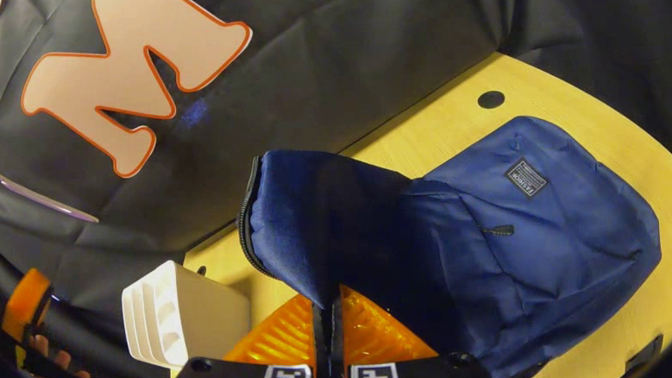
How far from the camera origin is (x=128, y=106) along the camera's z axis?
33.6cm

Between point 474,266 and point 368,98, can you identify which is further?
point 368,98

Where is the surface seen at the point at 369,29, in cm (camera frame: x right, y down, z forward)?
(5.9, -30.3, 38.9)

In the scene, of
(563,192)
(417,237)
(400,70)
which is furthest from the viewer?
(400,70)

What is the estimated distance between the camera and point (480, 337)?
0.605 ft

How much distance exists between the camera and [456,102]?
501mm

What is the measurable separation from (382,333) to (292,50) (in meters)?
0.436

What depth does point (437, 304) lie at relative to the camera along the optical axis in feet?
0.787

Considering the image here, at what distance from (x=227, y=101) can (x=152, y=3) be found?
0.237m

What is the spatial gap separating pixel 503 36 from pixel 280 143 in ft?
1.854

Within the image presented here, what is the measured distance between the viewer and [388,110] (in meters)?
0.507

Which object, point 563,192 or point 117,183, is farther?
point 117,183

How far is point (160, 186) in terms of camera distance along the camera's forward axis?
1.507 feet

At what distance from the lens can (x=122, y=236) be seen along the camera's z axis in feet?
1.639

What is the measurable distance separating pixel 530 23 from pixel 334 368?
727 mm

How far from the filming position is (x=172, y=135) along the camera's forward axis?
0.404m

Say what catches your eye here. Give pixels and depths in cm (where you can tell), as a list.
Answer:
- yellow table (650, 154)
- bookshelf (179, 318): 29.1 cm
- blue schoolbag (537, 241): 20.9 cm

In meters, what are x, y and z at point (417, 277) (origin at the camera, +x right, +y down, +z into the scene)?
(0.088, 0.110, 0.276)
